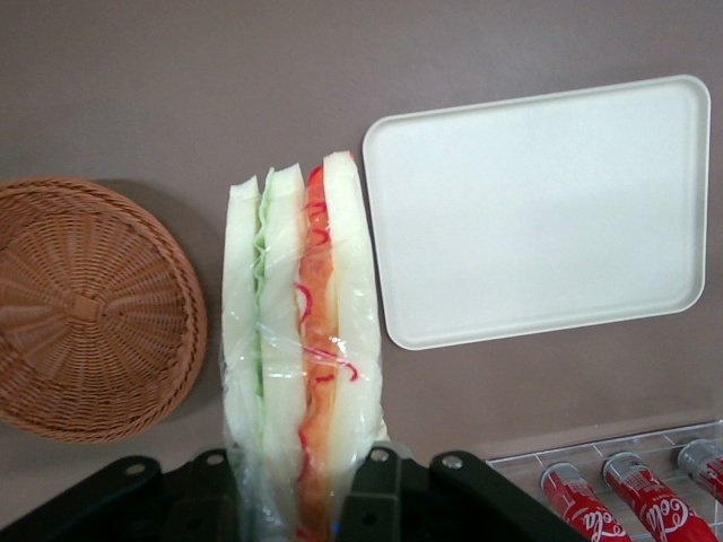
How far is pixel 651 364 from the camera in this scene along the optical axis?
1.785 ft

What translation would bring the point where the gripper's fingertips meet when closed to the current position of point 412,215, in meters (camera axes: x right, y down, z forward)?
(0.067, -0.122, 0.331)

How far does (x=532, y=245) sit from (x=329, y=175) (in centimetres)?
42.0

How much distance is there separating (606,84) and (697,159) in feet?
0.452

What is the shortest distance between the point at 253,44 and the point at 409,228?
0.255m

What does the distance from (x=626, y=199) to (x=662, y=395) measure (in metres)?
0.260

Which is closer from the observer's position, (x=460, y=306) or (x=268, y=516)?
(x=268, y=516)

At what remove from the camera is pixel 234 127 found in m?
0.473

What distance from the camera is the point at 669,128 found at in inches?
18.91

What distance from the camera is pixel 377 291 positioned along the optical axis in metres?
0.517

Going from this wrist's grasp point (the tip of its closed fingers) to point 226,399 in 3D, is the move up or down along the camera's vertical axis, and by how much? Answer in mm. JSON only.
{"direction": "up", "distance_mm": 20}

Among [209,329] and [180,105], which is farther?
[209,329]

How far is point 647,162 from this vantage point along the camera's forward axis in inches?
19.21

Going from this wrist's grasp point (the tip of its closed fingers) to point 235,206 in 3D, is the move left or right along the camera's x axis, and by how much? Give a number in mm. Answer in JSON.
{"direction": "left", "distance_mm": 29}

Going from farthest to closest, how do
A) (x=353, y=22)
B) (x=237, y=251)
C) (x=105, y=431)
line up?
1. (x=105, y=431)
2. (x=353, y=22)
3. (x=237, y=251)

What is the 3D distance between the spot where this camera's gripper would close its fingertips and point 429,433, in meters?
0.433

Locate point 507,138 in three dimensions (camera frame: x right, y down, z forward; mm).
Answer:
(157, -152, 479)

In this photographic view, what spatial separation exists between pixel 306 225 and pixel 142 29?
454mm

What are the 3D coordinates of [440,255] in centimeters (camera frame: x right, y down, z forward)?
(8.7, -2.4, 50.6)

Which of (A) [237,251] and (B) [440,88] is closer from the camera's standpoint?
(A) [237,251]

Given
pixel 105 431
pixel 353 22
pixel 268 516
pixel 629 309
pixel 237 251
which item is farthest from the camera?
pixel 629 309

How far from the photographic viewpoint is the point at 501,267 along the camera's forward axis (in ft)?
1.674

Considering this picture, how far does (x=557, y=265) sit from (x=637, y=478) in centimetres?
28.0

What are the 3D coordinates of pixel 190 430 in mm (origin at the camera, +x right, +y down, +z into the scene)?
(-220, 194, 550)

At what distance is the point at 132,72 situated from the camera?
0.459 m

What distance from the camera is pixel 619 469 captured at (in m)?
0.550

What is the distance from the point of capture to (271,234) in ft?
0.412
